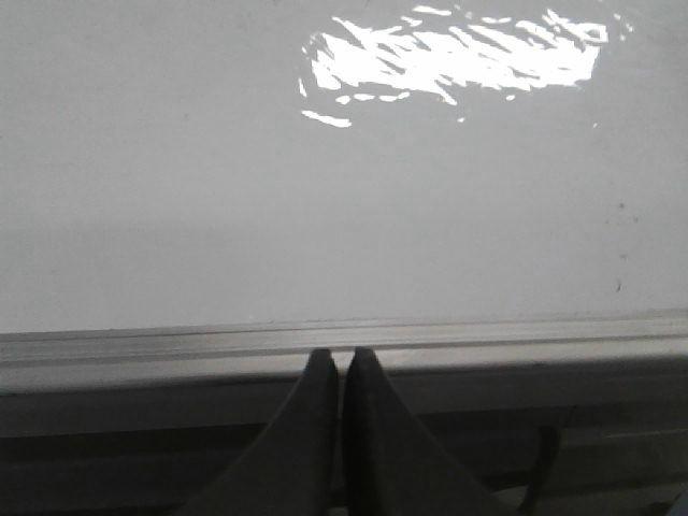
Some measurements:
Input: The whiteboard @ 215,194, left of the hand or right of it?
Output: For the whiteboard @ 215,194, it's left.
Input: Operator here: in the gripper camera, should I jog up or down to aim at the whiteboard @ 215,194?
Output: Head up to aim at the whiteboard @ 215,194.
Input: Could you estimate how far the whiteboard @ 215,194 is from the camera? Report lengths in inches. Round it.
Output: Maybe 7 in.
